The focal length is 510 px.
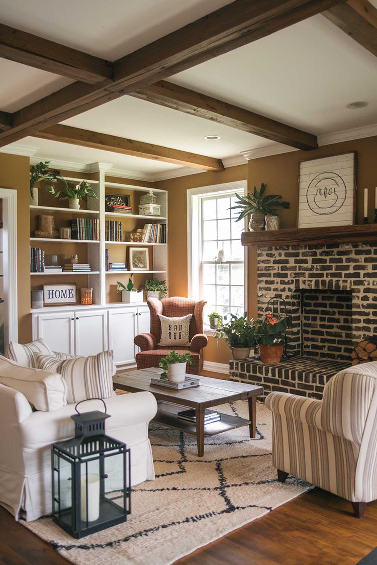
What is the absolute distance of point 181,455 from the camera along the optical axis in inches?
146

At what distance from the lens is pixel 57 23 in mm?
2803

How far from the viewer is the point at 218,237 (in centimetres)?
684

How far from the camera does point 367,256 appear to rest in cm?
486

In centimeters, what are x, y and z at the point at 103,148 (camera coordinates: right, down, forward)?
(-89, -140, 530)

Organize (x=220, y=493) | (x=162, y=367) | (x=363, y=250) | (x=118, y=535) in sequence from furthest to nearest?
(x=363, y=250) > (x=162, y=367) > (x=220, y=493) > (x=118, y=535)

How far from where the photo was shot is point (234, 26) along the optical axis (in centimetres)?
254

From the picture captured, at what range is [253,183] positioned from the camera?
5918 millimetres

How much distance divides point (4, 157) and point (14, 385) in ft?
11.0

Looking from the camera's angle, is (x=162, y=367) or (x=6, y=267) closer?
(x=162, y=367)

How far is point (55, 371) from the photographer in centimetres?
299

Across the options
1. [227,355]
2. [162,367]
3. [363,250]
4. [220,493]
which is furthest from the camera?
[227,355]

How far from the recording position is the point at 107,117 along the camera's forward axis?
457 centimetres

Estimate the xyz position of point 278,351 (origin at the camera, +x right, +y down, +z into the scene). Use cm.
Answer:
(93, 72, 523)

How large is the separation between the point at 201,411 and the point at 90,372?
0.94 meters

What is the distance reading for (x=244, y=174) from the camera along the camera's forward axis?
248 inches

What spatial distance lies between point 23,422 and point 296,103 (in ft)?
10.7

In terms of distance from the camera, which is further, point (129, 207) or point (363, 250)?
point (129, 207)

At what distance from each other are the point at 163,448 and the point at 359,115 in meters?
3.36

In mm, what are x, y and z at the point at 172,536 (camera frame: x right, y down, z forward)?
(-81, 1280, 2543)

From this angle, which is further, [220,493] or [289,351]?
[289,351]

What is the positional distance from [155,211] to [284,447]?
4704 millimetres

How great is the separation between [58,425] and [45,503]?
0.43 m
